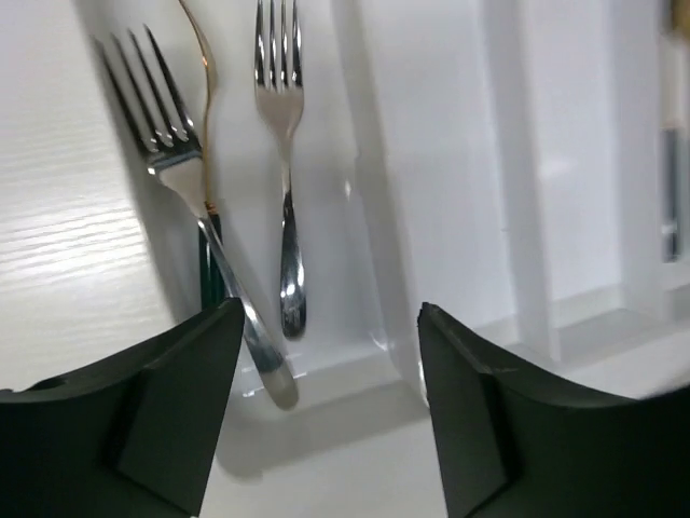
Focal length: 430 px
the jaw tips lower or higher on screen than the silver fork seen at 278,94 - lower
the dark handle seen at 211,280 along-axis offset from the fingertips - 4.1 centimeters
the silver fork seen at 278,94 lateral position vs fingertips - 2.6 centimeters to the left
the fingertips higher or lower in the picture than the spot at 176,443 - higher
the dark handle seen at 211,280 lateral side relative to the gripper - left
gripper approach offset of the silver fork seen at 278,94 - 10.7 centimeters
